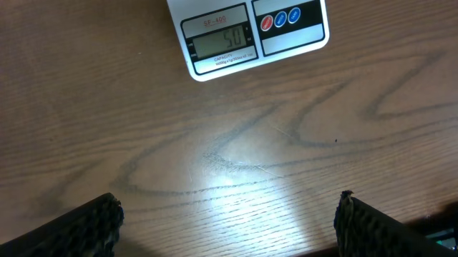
How much reach is still needed along the approach axis to get level with the display? (Unit: cm) No need to be exact. Answer in JSON.

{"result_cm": 18}

How much reach is still needed along the approach axis to get level with the white scale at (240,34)? (Unit: cm) No need to be exact. Answer in JSON.

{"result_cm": 18}

Is the white scale located at the right of the gripper, in this picture? Answer in JSON.

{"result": true}

Work out how much the end effector should move sideways and vertically to point at the display. (Unit: cm) No need to be exact. Answer in JSON. Count right and up as positive.

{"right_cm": -1, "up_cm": 5}

how far is the white scale off the gripper line vertically in the hand cam
(Unit: cm) No need to be exact. Answer in JSON. Use signs: + is up.

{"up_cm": 5}

